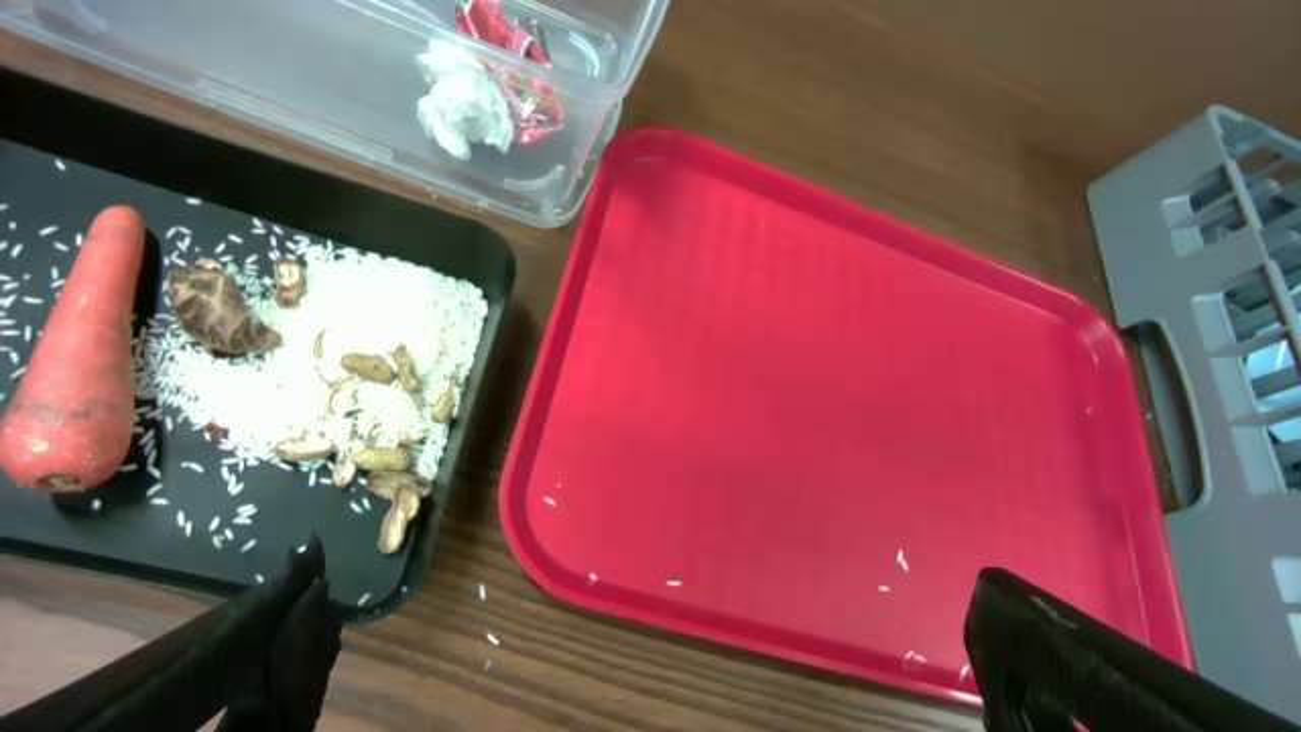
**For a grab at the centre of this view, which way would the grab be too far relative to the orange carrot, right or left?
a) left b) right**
b

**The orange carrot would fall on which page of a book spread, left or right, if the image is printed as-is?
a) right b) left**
b

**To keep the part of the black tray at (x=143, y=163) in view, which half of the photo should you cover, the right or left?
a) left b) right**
b

